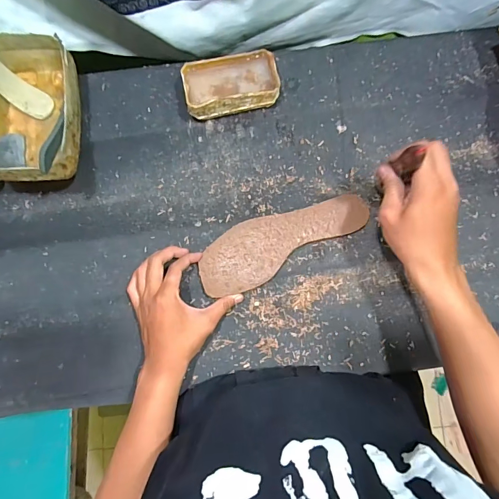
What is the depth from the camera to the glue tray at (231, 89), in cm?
50.1
